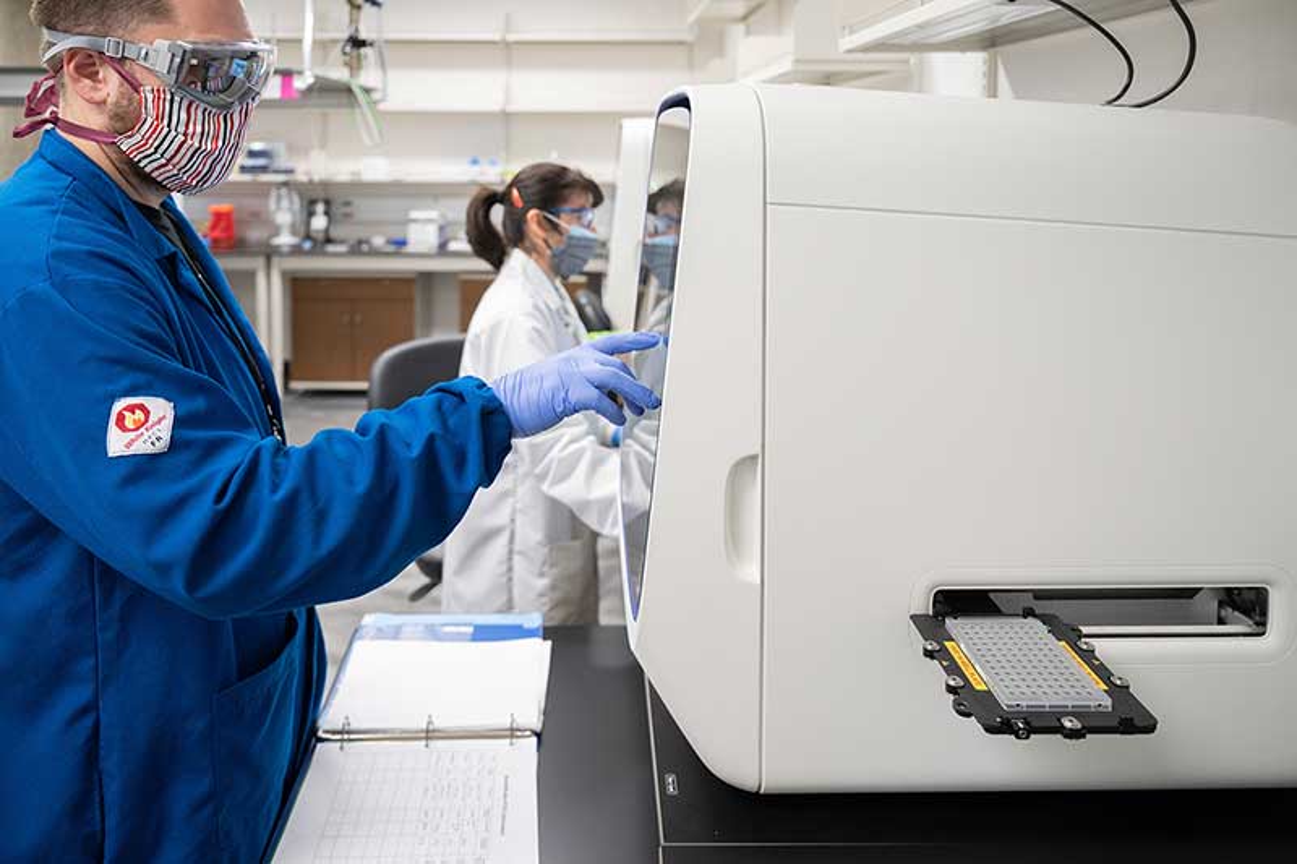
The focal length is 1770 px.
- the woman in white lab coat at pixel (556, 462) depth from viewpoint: 3.02 m.
